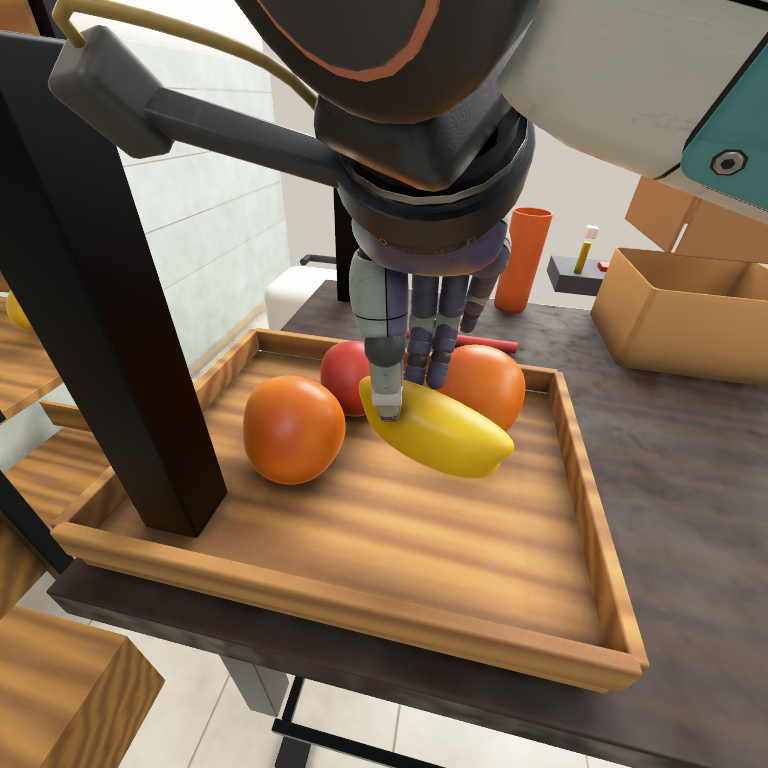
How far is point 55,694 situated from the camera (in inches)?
18.72

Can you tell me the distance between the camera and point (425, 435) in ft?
0.778

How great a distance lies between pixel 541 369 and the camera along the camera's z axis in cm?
42.5

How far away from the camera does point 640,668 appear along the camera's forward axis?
20.1 centimetres

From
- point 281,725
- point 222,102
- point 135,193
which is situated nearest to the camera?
point 281,725

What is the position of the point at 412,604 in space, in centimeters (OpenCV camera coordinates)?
(1.6, 12.7, 22.2)

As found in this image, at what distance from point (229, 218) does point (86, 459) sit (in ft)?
4.379

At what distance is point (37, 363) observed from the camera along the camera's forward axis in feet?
2.344

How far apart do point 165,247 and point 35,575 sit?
4.803ft

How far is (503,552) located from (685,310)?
16.28 inches

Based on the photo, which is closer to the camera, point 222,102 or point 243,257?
point 222,102

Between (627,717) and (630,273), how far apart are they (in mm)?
517

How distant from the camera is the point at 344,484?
32.7 centimetres

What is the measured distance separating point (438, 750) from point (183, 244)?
1.865 metres

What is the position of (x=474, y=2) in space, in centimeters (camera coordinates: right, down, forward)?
(1.3, -5.4, 5.4)

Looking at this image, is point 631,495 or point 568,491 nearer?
point 568,491

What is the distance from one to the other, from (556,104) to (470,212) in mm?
49

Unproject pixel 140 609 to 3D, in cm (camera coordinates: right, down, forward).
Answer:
(-16.9, 15.7, 26.7)

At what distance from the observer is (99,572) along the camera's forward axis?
287mm

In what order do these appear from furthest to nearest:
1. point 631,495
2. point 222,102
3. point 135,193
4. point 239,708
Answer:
point 222,102 > point 135,193 > point 239,708 > point 631,495

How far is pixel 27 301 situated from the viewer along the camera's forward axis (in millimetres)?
179

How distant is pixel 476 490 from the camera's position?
0.327m

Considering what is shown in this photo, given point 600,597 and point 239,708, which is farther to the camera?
point 239,708
